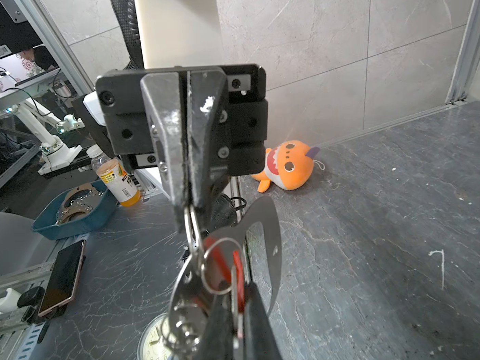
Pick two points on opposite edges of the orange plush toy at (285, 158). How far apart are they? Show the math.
Real size ~ 11.0 cm
Edges: (284, 142), (288, 189)
Size in pixels = sqrt((288 - 284)**2 + (189 - 142)**2) = 47 px
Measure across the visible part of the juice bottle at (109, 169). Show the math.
Real size ~ 20.2 cm
Edges: (92, 146), (135, 203)
Size in pixels = sqrt((135 - 92)**2 + (203 - 146)**2) = 71 px
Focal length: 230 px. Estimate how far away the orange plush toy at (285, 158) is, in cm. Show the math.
Depth = focal length * real size / size in pixels = 230 * 11.0 / 47 = 53.8 cm
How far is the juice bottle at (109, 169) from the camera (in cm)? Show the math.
Depth = focal length * real size / size in pixels = 230 * 20.2 / 71 = 65.4 cm
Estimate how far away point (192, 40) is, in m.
0.135
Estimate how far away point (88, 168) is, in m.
1.097
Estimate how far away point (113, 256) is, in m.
0.590
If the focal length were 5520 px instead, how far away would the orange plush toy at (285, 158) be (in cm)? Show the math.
Depth = focal length * real size / size in pixels = 5520 * 11.0 / 47 = 1291.9 cm
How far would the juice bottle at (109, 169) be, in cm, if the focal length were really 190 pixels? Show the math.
Depth = focal length * real size / size in pixels = 190 * 20.2 / 71 = 54.1 cm
